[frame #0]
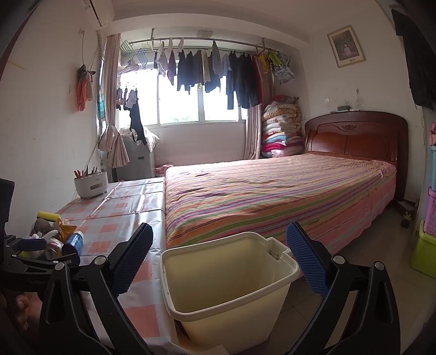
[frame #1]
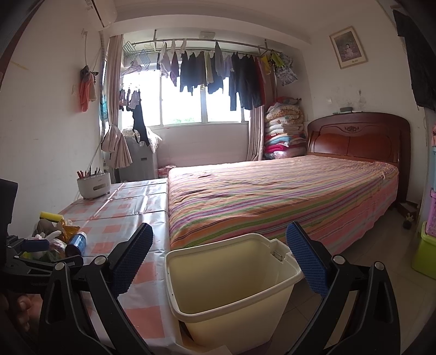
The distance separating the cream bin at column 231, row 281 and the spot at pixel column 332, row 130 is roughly 2.37 metres.
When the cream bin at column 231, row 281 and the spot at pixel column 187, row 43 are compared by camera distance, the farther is the spot at pixel column 187, row 43.
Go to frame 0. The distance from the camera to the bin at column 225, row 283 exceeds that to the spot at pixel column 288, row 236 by 0.22 metres.
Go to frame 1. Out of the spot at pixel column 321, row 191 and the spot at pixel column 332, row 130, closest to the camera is the spot at pixel column 321, row 191.
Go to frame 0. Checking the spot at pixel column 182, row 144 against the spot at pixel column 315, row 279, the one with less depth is the spot at pixel column 315, row 279.
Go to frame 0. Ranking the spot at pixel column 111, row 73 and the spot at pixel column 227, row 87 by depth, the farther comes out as the spot at pixel column 227, row 87.
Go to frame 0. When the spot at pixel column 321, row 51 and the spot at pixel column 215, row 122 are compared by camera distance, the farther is the spot at pixel column 215, row 122.
